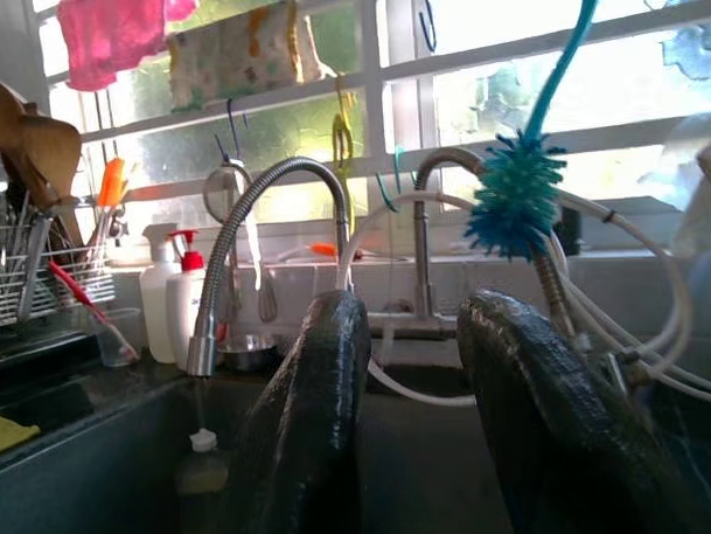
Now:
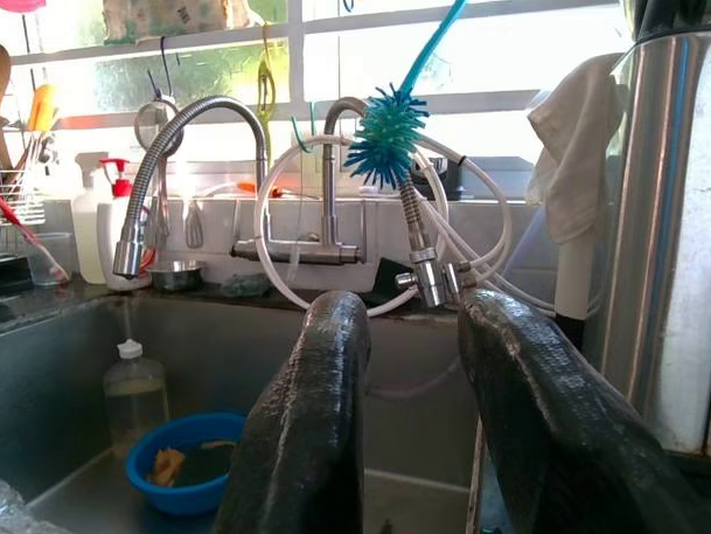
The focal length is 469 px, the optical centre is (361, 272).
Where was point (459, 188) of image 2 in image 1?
[577, 241]
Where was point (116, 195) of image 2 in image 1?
[185, 269]
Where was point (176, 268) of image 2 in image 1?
[250, 344]
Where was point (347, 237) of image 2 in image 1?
[444, 306]
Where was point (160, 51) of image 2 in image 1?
[227, 114]
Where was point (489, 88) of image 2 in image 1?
[609, 121]
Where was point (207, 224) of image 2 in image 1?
[281, 294]
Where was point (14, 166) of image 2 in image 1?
[85, 243]
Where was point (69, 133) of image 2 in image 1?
[138, 204]
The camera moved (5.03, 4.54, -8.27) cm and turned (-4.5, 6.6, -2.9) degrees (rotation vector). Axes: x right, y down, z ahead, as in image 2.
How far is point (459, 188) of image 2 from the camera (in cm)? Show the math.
Same point in image 1: (577, 241)
Lens distortion: small
Corrected for the turn = (577, 241) rotated by (4.5, -6.6, 2.9) degrees = (518, 215)
Disparity in x = 518 - 459 = 59 px
Pixels from centre = 518 - 361 = 157 px
Depth = (focal length * move right - pixels from centre * move ahead) / disparity = (469 * 5.03 - 157 * (-8.27)) / 59 = (2359.07 - (-1298.39)) / 59 = 3657.46 / 59 = 62.0 cm
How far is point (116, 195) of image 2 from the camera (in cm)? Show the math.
Same point in image 1: (185, 269)
Lens distortion: small
Corrected for the turn = (185, 269) rotated by (4.5, -6.6, 2.9) degrees = (121, 220)
Disparity in y = 220 - 195 = 25 px
Pixels from centre = 220 - 272 = -52 px
Depth = (focal length * move down - pixels from centre * move ahead) / disparity = (469 * 4.54 - (-52) * (-8.27)) / 25 = (2129.26 - 430.04) / 25 = 1699.22 / 25 = 68.0 cm
